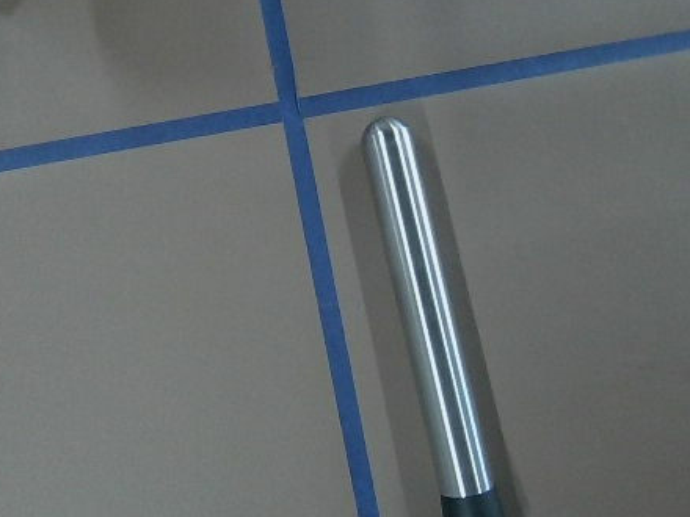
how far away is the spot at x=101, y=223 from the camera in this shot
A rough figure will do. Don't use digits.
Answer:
thirty-three centimetres
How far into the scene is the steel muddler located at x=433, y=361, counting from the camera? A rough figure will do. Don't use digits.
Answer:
thirty-three centimetres
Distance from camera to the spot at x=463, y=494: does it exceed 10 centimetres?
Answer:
yep
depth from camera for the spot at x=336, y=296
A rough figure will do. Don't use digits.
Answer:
thirty-four centimetres
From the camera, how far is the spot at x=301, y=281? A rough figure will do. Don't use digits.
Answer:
thirty-four centimetres
